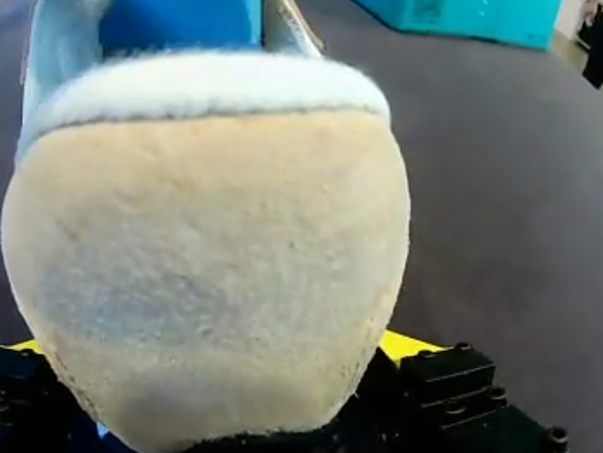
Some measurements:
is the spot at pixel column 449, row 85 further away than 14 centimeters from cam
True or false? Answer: true
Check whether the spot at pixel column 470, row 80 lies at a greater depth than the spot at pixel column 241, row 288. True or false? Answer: true
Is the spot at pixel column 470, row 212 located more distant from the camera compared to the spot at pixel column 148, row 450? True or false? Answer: true
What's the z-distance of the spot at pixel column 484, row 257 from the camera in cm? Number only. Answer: 17.3
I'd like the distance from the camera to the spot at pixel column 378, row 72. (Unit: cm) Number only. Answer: 28.1
